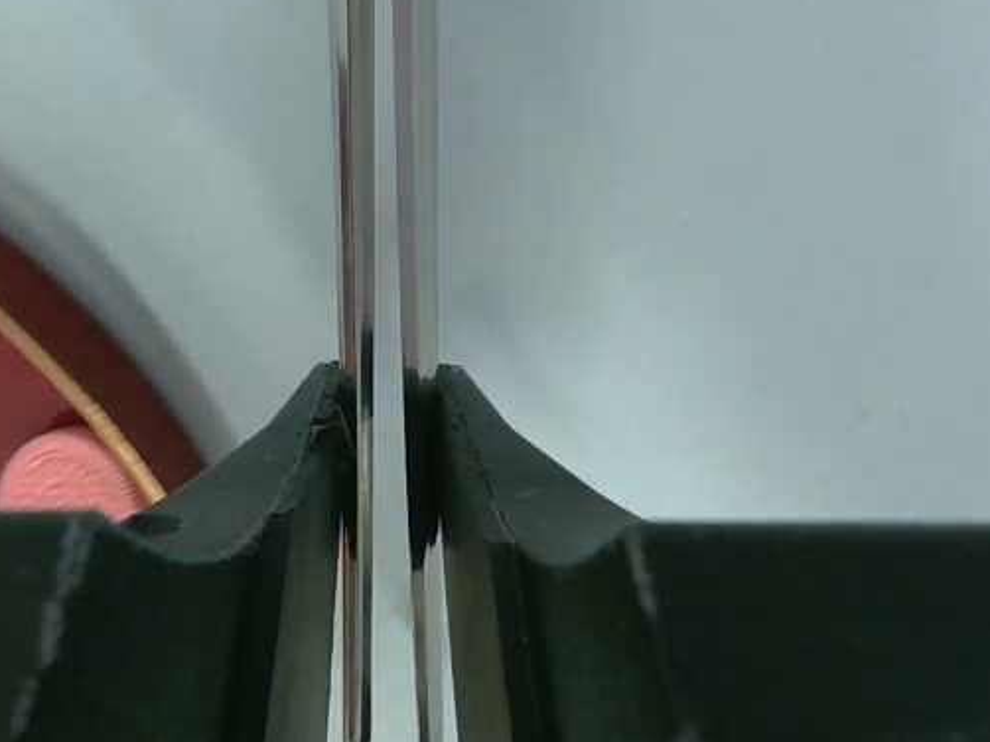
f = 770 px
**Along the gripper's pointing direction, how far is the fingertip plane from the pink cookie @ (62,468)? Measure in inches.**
Projected onto the approach axis, the distance from the fingertips to the pink cookie @ (62,468) comes to 0.3 in.

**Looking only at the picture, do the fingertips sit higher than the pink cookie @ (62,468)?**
Yes.

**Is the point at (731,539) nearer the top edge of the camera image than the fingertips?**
No.

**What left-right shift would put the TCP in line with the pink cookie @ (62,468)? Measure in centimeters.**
Centering the tool tip on the pink cookie @ (62,468) calls for a sideways translation of 8.4 cm left.

